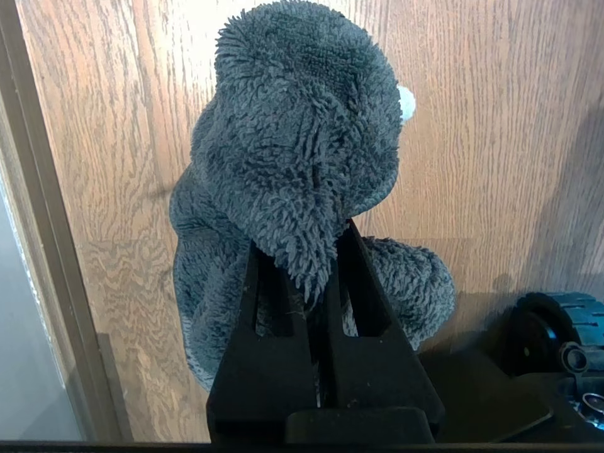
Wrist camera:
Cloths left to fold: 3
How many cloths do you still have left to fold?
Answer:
3 cloths
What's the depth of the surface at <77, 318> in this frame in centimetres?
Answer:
53.5
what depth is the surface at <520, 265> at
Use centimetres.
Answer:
56.6
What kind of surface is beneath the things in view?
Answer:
It is a brown surface with a visible wood grain.
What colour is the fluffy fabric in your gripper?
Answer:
It is dark grey.
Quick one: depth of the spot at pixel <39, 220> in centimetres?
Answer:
44.9
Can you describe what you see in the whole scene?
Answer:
A bunched-up, fluffy grey cloth is held between the black jaws of my gripper, above a wood-grain surface. A small white object peeks out from behind the cloth on the right. At the lower right there is a black object with a ridged blue part, and a pale area lies beyond a strip along the left edge.
